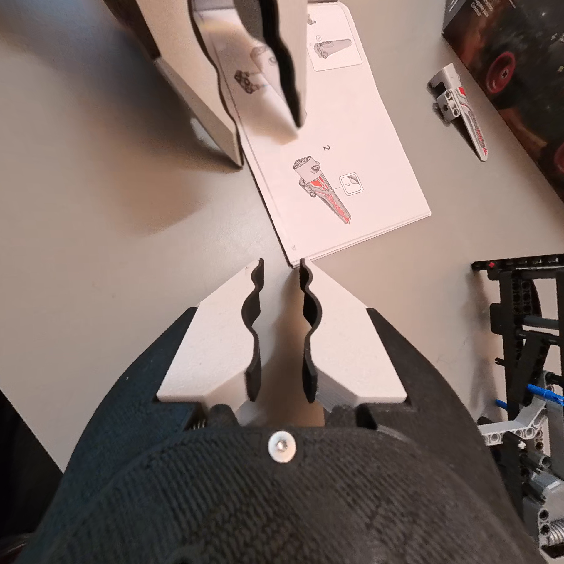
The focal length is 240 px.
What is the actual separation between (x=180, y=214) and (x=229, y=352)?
0.360 feet

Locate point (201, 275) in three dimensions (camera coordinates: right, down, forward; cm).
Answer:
(-5.0, -0.4, 14.7)

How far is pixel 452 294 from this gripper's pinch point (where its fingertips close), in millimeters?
140

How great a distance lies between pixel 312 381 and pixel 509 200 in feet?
0.86

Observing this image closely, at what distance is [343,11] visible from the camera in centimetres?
19.9

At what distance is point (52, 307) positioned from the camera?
0.418 feet

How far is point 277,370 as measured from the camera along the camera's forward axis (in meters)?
0.15

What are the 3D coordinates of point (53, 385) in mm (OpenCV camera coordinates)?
(-118, 54, 123)

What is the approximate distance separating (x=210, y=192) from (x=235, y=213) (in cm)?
2.1

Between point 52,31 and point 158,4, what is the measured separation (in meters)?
0.11

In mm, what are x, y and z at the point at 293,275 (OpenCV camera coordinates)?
(8, -4, 160)

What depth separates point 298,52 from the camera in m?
0.13

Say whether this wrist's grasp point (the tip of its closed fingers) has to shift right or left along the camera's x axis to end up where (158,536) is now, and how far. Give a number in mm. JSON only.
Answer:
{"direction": "left", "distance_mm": 20}

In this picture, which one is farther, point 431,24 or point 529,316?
point 431,24

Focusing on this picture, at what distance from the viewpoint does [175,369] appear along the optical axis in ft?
0.23

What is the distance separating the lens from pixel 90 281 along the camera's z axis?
13.3cm

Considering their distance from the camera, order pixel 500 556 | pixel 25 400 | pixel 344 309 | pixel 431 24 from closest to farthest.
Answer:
pixel 500 556 < pixel 344 309 < pixel 25 400 < pixel 431 24

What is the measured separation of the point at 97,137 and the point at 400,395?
204 mm

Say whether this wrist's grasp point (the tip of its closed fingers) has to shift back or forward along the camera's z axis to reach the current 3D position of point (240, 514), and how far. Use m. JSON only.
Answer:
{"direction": "back", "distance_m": 0.112}

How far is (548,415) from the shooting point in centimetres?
14.5

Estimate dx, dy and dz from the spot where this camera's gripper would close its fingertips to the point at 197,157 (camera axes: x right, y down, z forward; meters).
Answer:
(-0.056, -0.068, 0.004)

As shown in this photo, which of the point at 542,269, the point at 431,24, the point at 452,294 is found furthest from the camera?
the point at 431,24

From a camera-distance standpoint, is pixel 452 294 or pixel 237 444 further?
pixel 452 294

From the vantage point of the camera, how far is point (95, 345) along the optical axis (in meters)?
0.13

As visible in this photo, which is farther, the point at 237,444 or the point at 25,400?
the point at 25,400

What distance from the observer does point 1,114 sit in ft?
0.44

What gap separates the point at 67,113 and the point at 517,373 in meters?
0.32
